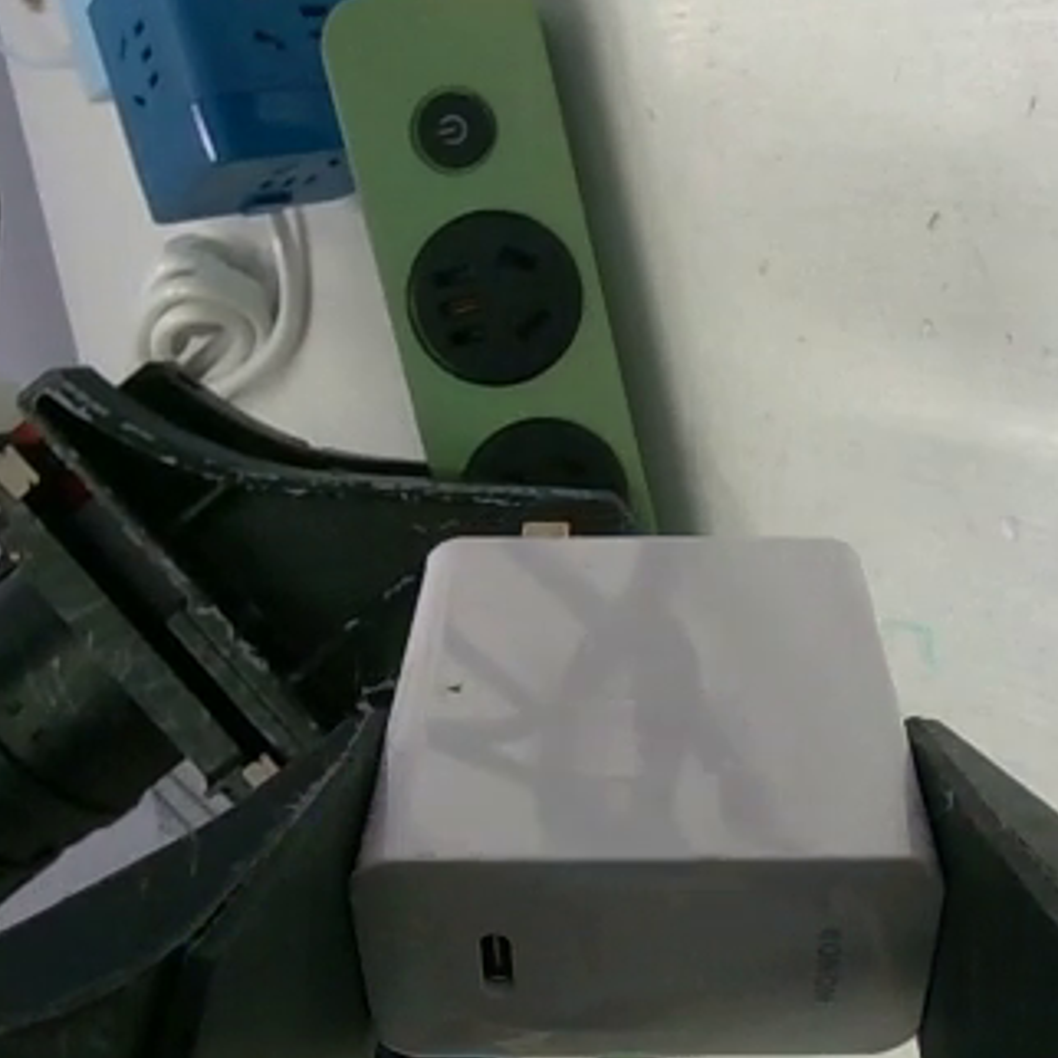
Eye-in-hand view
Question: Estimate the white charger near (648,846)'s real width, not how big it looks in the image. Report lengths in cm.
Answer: Somewhere near 5.1 cm.

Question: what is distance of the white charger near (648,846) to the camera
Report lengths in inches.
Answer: I'd say 4.6 in.

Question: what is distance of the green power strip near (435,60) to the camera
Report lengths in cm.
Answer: Looks like 25.8 cm.

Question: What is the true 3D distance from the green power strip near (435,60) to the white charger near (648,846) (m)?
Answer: roughly 0.196 m

